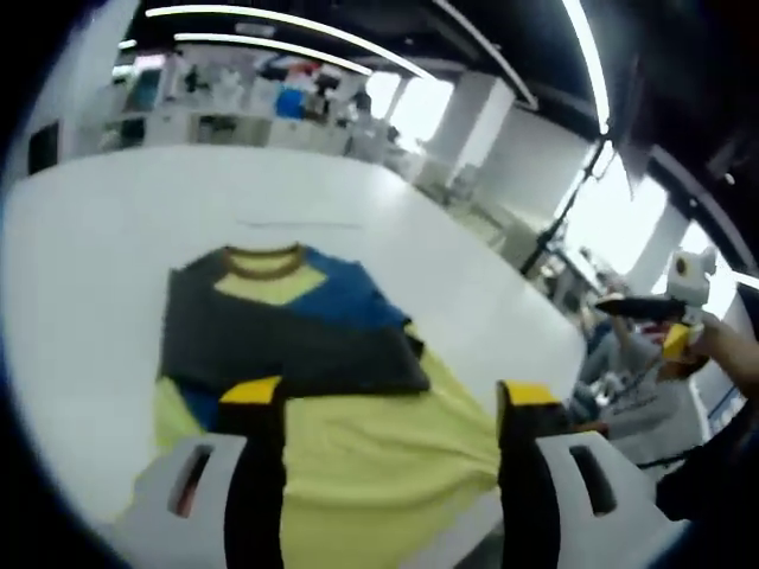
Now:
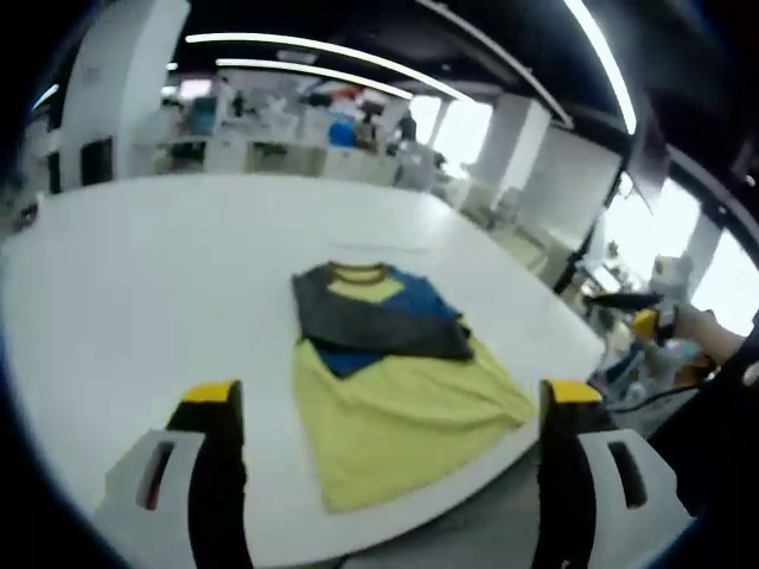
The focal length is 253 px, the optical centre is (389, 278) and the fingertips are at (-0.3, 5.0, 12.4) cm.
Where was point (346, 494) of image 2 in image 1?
out of view
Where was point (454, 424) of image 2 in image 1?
[401, 504]
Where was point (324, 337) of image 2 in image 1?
[192, 373]
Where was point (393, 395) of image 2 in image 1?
[295, 466]
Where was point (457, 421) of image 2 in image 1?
[404, 499]
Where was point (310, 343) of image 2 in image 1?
[172, 381]
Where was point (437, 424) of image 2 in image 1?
[370, 507]
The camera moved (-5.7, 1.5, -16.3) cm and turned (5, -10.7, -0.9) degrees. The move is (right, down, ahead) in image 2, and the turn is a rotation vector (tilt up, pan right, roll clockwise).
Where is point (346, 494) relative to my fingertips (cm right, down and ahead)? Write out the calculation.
Match in image 1: out of view, so can't triangulate
Depth ~ 19.5 cm
Right of the camera ~ -4.6 cm
Down from the camera ~ 23.2 cm
Offset = (right, down, depth) - fingertips = (-4.6, 23.2, 19.5) - (-0.3, 5.0, 12.4) = (-4.3, 18.2, 7.1) cm
Would closing now pinch that exact spot? no
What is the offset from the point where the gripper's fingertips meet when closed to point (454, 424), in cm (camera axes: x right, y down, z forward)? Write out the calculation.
Match in image 1: (401, 504)
Lens distortion: too large to triangulate
Depth ~ 30.3 cm
Right of the camera ~ 9.2 cm
Down from the camera ~ 20.5 cm
Offset = (right, down, depth) - fingertips = (9.2, 20.5, 30.3) - (-0.3, 5.0, 12.4) = (9.5, 15.5, 17.9) cm
Would closing now pinch that exact spot? no
